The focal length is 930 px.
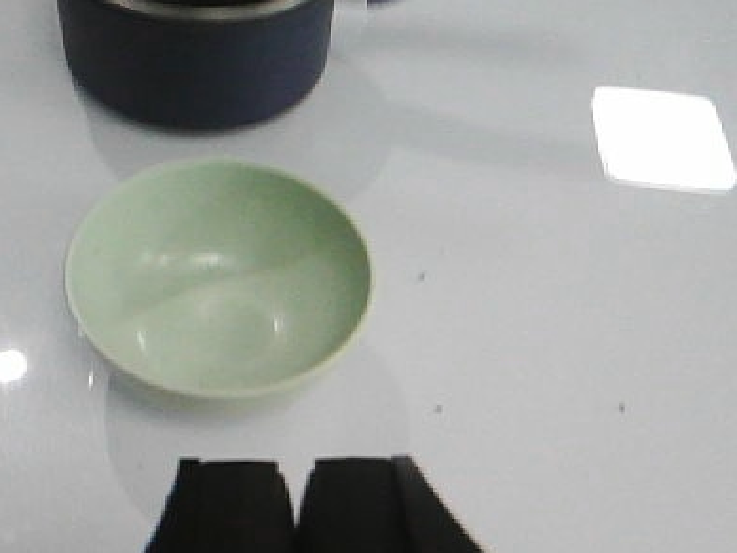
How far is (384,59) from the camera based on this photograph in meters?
0.599

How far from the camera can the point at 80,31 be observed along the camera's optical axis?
19.42 inches

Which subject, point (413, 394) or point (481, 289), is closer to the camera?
point (413, 394)

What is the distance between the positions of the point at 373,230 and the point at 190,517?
41.0 centimetres

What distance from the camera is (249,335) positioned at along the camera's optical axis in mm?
453

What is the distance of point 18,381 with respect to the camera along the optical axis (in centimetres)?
41.4

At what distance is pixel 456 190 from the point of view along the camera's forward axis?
0.535 m

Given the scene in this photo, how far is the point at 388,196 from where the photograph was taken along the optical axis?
0.524 meters

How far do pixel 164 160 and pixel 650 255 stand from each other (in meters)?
0.271

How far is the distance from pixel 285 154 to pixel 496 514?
0.234 meters

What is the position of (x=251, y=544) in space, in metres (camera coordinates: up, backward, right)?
(-0.028, -0.096, -0.012)

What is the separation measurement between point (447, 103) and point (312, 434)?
0.249 meters

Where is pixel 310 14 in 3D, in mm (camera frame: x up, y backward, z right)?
(140, -499, -31)

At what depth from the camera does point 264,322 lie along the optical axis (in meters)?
0.459

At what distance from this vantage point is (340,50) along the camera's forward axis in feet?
1.965

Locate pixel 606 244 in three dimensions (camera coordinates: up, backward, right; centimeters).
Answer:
(1.8, -52.5, 12.9)

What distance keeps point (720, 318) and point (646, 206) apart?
8.0cm

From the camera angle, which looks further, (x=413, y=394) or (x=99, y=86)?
(x=99, y=86)

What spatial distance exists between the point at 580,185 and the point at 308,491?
0.465 m

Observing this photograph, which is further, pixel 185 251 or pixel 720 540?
pixel 185 251

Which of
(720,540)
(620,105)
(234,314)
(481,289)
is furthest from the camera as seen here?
(620,105)

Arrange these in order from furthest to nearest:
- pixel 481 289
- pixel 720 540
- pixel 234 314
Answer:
pixel 481 289, pixel 234 314, pixel 720 540

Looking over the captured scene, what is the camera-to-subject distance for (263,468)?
4.46 inches
